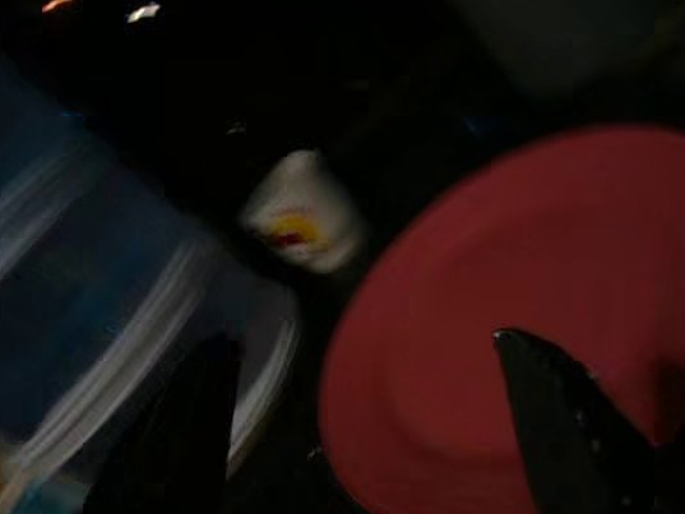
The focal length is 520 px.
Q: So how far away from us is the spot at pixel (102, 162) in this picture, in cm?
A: 38cm
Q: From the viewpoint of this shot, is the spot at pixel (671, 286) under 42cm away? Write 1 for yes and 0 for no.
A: 1
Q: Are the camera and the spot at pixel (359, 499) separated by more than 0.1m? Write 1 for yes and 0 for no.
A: 1
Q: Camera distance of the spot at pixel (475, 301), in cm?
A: 29cm
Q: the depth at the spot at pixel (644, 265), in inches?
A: 9in
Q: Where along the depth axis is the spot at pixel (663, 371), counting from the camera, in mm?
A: 181mm
